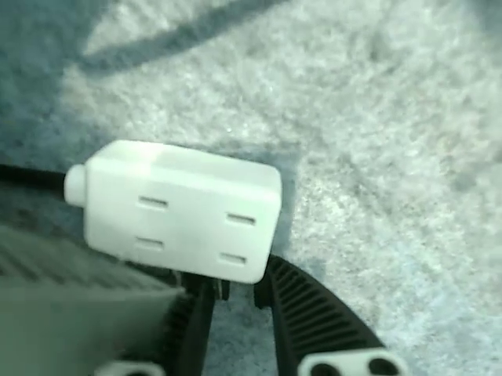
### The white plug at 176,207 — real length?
I make the white plug at 176,207 about 5.4 centimetres.

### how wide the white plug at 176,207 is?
3.1 centimetres, roughly.

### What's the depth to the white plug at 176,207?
The camera is 8.5 centimetres from the white plug at 176,207.

